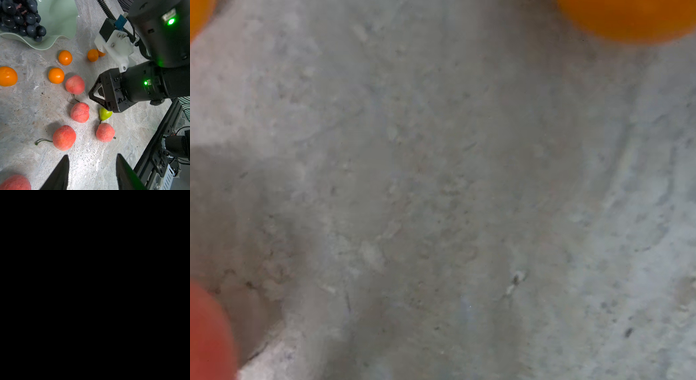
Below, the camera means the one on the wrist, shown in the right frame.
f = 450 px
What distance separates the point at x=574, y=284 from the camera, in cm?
About 10.5 cm.
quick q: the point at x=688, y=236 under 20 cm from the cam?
Yep
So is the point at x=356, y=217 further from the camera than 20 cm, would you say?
Nope
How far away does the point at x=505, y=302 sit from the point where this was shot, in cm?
I'd say 10.4 cm.
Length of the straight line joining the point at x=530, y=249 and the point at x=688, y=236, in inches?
That's roughly 1.3 in.
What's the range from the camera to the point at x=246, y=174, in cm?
Estimated at 9.3 cm.
